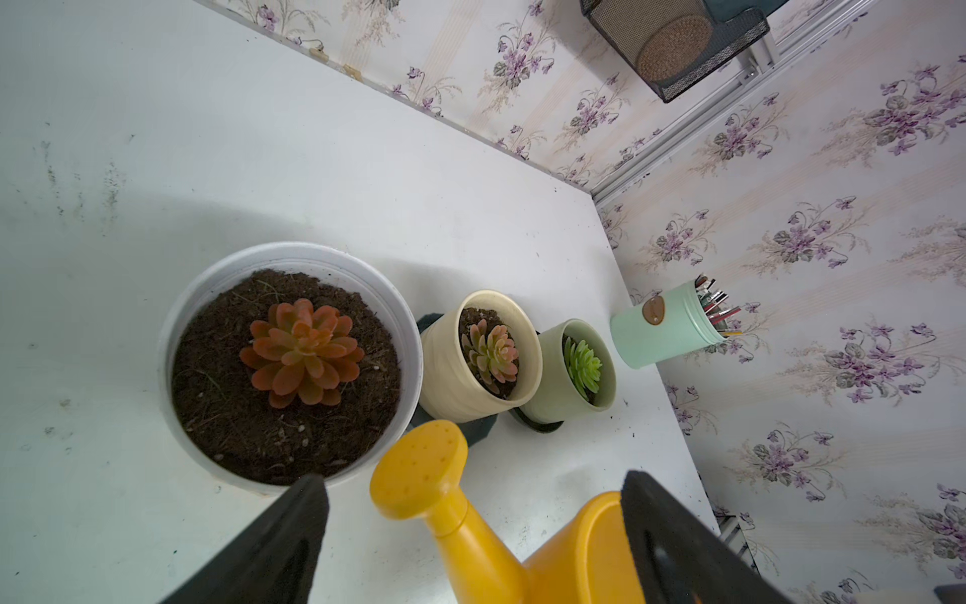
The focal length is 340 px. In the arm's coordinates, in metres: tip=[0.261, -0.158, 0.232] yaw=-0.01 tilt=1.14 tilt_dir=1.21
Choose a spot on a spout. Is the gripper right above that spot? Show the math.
Spout: at (414, 487)
Where the gripper would land: (401, 497)
Offset right in the picture ≈ 0.004 m
Offset up in the picture ≈ 0.003 m
Picture right, in the arm's axes = (cos(yaw), sin(yaw)) = (cos(-0.01), sin(-0.01)) = (1.000, -0.010)
Picture up, in the arm's axes = (-sin(yaw), cos(yaw)) = (0.010, 1.000)
Move = offset right × picture right + offset up × picture up = 0.004 × (1.000, -0.010) + 0.003 × (0.010, 1.000) = (0.004, 0.003) m
Target = tip + move = (0.261, -0.158) + (0.004, 0.003) = (0.265, -0.155) m
Distance to move = √(0.004² + 0.003²) = 0.005 m
Lined up (within 0.02 m)? 0.005 < 0.02, so yes
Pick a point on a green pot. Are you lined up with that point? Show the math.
Green pot: at (558, 403)
Where the gripper would land: (401, 497)
Offset right in the picture ≈ 0.231 m
Offset up in the picture ≈ 0.095 m
Picture right, in the arm's axes = (cos(yaw), sin(yaw)) = (cos(-0.01), sin(-0.01)) = (1.000, -0.010)
Picture up, in the arm's axes = (-sin(yaw), cos(yaw)) = (0.010, 1.000)
Move = offset right × picture right + offset up × picture up = 0.231 × (1.000, -0.010) + 0.095 × (0.010, 1.000) = (0.232, 0.093) m
Target = tip + move = (0.261, -0.158) + (0.232, 0.093) = (0.493, -0.065) m
Distance to move = √(0.232² + 0.093²) = 0.250 m
Lined up (within 0.02 m)? 0.250 ≥ 0.02, so no
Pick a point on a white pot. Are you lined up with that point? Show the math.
White pot: at (343, 271)
Where the gripper would land: (401, 497)
Offset right in the picture ≈ -0.024 m
Offset up in the picture ≈ 0.128 m
Picture right, in the arm's axes = (cos(yaw), sin(yaw)) = (cos(-0.01), sin(-0.01)) = (1.000, -0.010)
Picture up, in the arm's axes = (-sin(yaw), cos(yaw)) = (0.010, 1.000)
Move = offset right × picture right + offset up × picture up = -0.024 × (1.000, -0.010) + 0.128 × (0.010, 1.000) = (-0.023, 0.128) m
Target = tip + move = (0.261, -0.158) + (-0.023, 0.128) = (0.238, -0.030) m
Distance to move = √((-0.023)² + 0.128²) = 0.130 m
Lined up (within 0.02 m)? 0.130 ≥ 0.02, so no
